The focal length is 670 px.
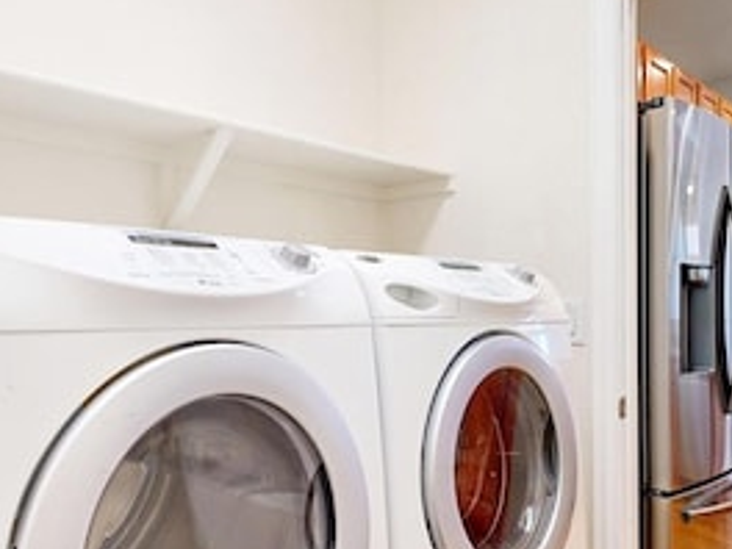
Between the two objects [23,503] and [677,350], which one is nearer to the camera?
[23,503]

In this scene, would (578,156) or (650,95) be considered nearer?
(578,156)

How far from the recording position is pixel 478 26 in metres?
2.09

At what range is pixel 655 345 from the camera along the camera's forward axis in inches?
74.1

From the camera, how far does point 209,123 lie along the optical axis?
1441 millimetres

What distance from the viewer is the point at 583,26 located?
1887 millimetres

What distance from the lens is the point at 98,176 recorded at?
4.90ft

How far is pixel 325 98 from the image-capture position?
2.12 m

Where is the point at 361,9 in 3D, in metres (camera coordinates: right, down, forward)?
(-0.04, -0.87, 2.28)

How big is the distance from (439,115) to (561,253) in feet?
1.94

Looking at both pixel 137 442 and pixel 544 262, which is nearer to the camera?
pixel 137 442

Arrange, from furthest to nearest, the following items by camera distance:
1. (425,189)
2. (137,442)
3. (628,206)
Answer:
1. (425,189)
2. (628,206)
3. (137,442)

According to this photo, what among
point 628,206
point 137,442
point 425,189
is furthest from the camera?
point 425,189

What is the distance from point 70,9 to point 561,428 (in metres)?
1.40

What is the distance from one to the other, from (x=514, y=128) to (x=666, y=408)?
2.79 ft

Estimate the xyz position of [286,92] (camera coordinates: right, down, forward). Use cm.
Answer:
(-25, -53, 199)

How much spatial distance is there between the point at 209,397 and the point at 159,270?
0.17m

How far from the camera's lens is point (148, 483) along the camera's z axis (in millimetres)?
783

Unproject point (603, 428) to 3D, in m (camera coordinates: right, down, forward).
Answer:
(0.57, 0.39, 1.77)

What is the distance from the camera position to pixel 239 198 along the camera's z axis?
5.90 ft

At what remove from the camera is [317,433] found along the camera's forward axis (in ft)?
2.91

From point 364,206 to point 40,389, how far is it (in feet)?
5.43

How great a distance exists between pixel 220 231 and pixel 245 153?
0.21 meters
